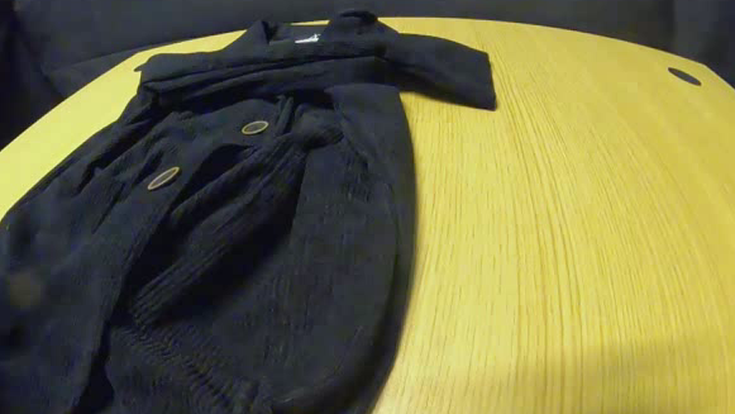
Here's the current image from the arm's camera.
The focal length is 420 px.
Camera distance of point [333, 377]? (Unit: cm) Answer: 14 centimeters
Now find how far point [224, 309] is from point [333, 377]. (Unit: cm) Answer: 7 centimeters
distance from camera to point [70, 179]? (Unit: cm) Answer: 28 centimeters
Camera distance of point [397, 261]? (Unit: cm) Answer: 19 centimeters
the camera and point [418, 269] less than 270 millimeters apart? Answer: Yes
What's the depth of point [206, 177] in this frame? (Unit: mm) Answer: 228 millimeters
